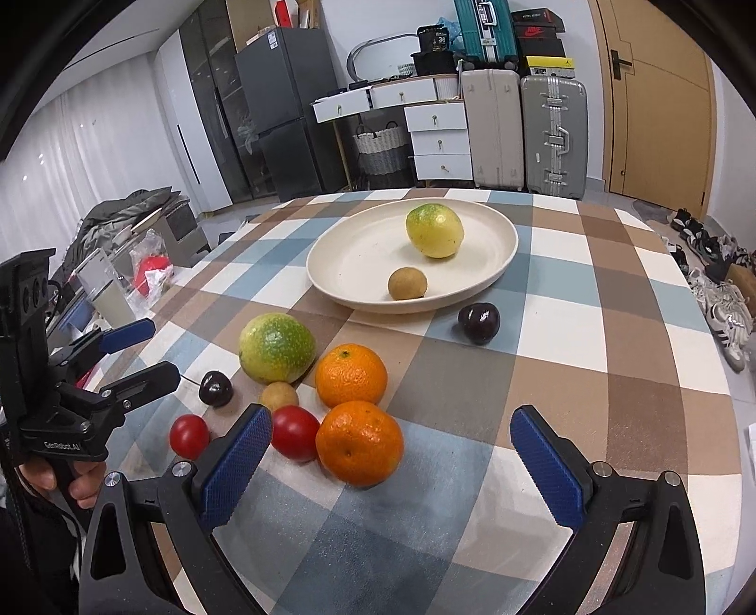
<question>Thinking about their actual sizes, which is smaller, the dark plum or the yellow-green round fruit at (433, 231)?</question>
<answer>the dark plum</answer>
<question>would the dark plum travel farther from the camera or closer to it on its way to the cream plate at (350, 265)?</question>
<answer>farther</answer>
<question>The yellow-green round fruit at (433, 231) is the goal: which vertical direction on screen gets the large green fruit at (275, 348) there?</question>
<answer>up</answer>
<question>which way does the dark plum need to move to get to the large green fruit at (275, 348)? left or right?</question>
<answer>left</answer>
<question>What should the robot do to move the large green fruit at (275, 348) to where the cream plate at (350, 265) is? Give the distances along the camera's left/right, up/down and forward/back. Report lengths in mm.</question>
<answer>right by 28 mm / up by 74 mm / forward by 120 mm</answer>
